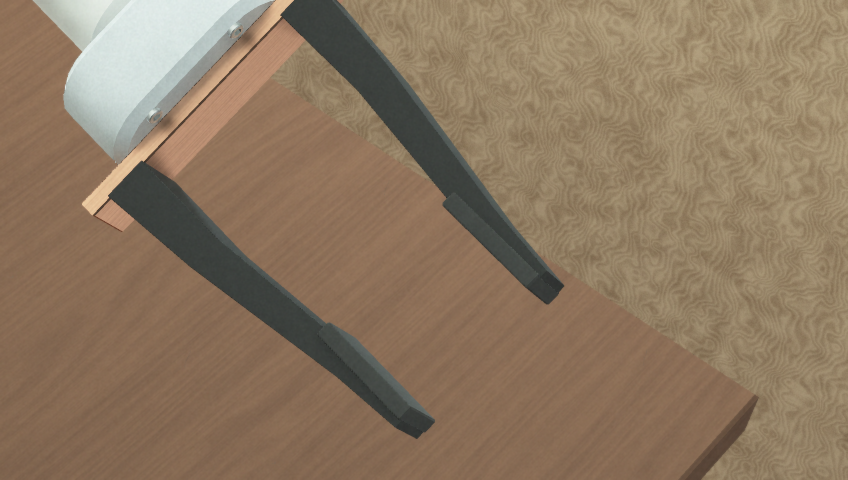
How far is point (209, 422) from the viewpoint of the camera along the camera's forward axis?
118.3cm

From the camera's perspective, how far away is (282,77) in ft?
5.855

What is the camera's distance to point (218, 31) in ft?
2.507

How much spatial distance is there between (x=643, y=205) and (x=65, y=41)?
0.452 meters

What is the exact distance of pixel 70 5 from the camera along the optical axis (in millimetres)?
784

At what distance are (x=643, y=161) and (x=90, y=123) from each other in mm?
880

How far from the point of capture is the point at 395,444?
3.918ft

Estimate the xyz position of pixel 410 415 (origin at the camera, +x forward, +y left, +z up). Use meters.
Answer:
(0.733, 0.004, -0.048)

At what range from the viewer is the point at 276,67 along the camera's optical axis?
78.8 centimetres

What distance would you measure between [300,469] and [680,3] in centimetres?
48.1

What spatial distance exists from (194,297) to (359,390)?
19.82 inches

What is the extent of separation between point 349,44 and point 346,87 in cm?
99.4

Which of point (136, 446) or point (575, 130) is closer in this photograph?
point (136, 446)

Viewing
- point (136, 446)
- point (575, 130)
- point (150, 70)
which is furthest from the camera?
point (575, 130)

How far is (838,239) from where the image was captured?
156.4cm

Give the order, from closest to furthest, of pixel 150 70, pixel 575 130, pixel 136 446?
pixel 150 70 < pixel 136 446 < pixel 575 130

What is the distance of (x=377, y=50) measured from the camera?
2.515 ft

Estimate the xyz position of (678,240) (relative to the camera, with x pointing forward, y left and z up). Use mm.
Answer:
(1644, -157, 0)

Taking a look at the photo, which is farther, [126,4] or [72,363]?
[72,363]

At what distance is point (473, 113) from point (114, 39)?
36.58 inches

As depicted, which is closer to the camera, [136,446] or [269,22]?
[269,22]

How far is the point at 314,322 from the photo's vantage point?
0.745 meters

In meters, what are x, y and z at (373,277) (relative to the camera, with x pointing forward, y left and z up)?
(1.261, 0.024, -0.018)
